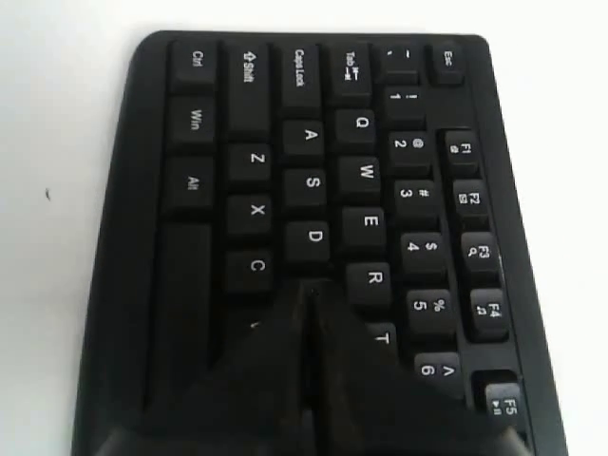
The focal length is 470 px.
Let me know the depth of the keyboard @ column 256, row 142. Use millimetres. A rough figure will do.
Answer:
164
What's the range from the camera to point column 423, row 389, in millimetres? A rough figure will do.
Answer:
69
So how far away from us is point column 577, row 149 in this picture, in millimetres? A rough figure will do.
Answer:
199
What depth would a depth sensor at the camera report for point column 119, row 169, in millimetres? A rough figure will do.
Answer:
161
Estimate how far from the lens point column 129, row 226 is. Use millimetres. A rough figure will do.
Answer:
154
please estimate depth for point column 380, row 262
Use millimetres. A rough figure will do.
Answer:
152
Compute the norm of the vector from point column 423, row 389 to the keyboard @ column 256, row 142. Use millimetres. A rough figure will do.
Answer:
112
